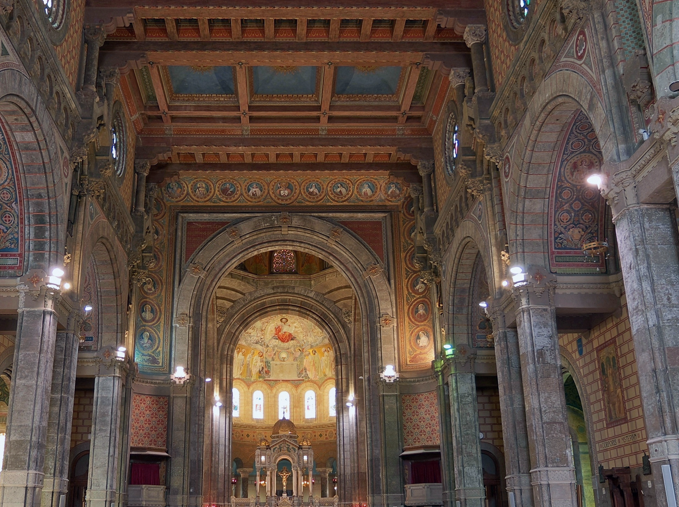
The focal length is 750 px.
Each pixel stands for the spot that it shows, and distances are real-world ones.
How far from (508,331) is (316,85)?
12.4 m

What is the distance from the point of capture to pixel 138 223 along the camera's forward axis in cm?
2739

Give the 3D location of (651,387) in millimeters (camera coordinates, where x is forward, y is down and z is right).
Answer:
(11641, 2018, 4698)

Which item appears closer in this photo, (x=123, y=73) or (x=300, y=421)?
(x=123, y=73)

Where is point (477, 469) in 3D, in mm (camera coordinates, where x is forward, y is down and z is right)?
(23654, 6732, 4274)

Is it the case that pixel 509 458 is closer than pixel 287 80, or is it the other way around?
pixel 509 458

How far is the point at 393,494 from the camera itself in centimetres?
2877

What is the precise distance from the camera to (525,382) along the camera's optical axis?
57.4 feet

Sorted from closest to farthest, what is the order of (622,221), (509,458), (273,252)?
(622,221) → (509,458) → (273,252)

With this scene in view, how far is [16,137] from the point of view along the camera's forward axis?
1636cm

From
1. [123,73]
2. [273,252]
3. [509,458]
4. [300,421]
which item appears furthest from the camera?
[300,421]

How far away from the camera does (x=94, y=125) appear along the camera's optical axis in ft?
64.7

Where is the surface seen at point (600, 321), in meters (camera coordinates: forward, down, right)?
(21.18, 1.86, 7.19)

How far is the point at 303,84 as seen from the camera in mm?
27401

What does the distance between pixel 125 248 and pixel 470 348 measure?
12421 mm

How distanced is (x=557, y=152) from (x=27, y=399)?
13.2 metres

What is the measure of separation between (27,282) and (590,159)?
44.0 ft

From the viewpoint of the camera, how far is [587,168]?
17977 millimetres

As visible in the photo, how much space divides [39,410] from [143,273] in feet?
43.0

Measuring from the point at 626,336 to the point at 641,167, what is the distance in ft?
28.5

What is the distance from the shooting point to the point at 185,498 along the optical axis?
28139 mm

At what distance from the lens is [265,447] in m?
49.8

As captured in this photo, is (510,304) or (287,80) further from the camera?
(287,80)
